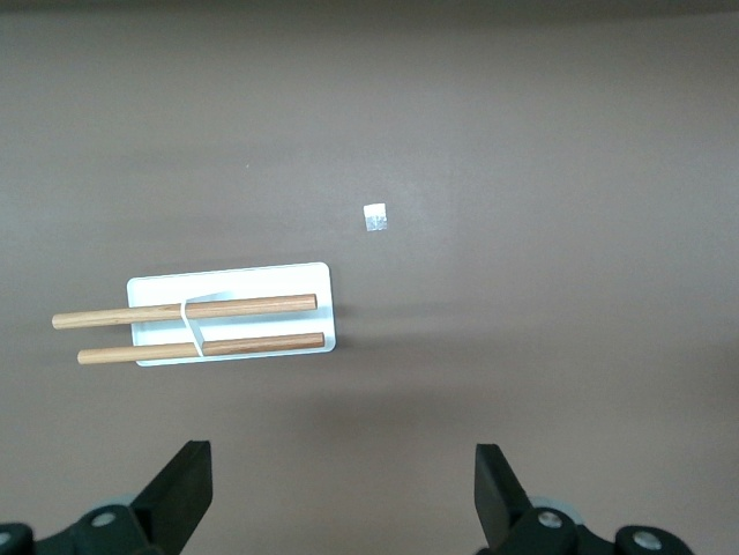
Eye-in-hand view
Judging by the wrist camera, the tool tip reaches alignment with the tray at 231,278 by moving up.
The remaining forward travel before the fingers are even with the tray at 231,278 is 37.1 centimetres.
The lateral offset of the tray at 231,278 from the gripper fingertips is 15.8 centimetres to the left.
